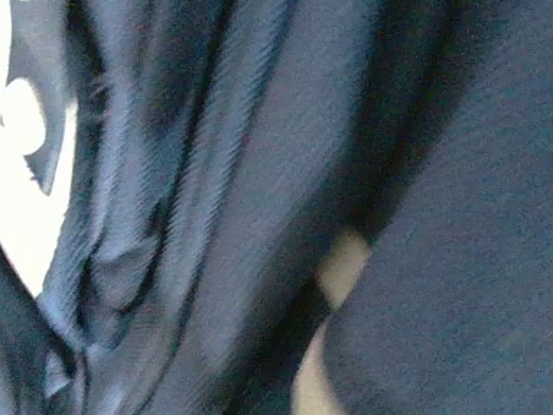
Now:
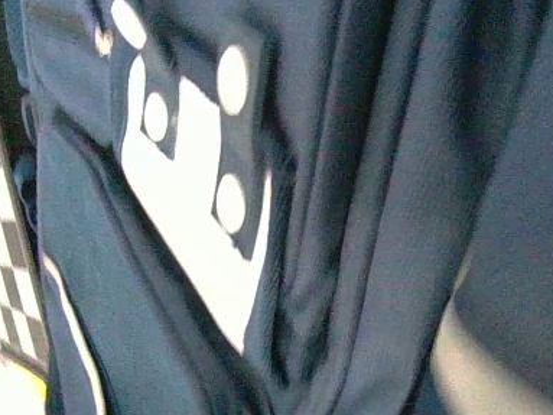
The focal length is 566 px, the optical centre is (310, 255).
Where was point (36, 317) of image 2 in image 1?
out of view
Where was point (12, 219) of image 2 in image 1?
out of view
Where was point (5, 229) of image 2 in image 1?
out of view
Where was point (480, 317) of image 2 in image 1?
moved
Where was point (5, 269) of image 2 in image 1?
out of view
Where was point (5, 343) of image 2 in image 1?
out of view
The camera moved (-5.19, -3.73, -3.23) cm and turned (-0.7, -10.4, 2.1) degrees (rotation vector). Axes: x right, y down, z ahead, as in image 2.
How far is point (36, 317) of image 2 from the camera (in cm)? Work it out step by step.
Same point in image 1: out of view, so can't triangulate
Estimated depth ~ 44.1 cm
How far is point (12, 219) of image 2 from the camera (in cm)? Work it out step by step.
Same point in image 1: out of view, so can't triangulate
Estimated depth ~ 42.6 cm
